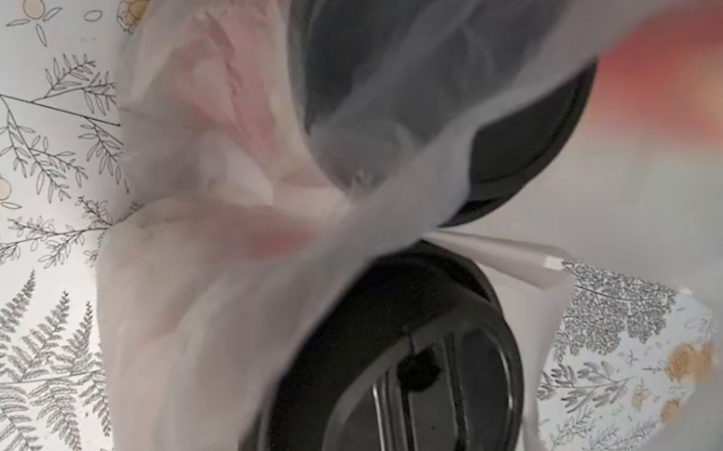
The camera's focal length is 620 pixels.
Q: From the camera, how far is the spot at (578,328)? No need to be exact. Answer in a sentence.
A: The camera is separated from the spot at (578,328) by 492 mm.
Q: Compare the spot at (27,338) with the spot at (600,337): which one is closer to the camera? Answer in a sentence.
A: Between the spot at (27,338) and the spot at (600,337), the one more in the foreground is the spot at (27,338).
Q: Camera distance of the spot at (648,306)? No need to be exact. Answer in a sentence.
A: Along the camera's viewing axis, the spot at (648,306) is 531 mm out.
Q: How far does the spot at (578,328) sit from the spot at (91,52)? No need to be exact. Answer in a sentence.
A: Between the spot at (91,52) and the spot at (578,328), the distance is 380 mm.
